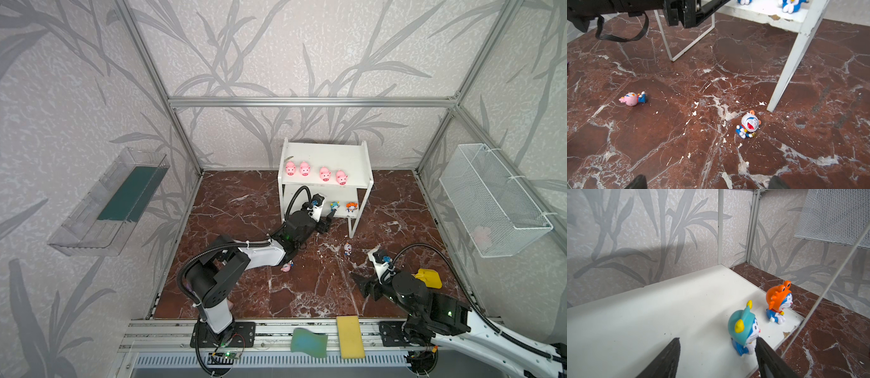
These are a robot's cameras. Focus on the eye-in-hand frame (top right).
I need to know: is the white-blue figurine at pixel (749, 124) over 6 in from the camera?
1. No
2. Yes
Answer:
2
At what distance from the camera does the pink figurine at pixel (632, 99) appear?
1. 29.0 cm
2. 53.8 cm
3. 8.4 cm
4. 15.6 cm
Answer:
1
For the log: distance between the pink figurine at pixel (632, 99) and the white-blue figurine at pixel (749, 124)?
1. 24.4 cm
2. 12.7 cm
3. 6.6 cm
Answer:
1
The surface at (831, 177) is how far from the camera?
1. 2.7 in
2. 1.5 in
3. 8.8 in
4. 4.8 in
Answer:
3
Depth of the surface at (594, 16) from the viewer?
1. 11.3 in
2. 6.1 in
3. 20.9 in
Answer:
2
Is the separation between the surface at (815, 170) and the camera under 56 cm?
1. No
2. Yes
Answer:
2
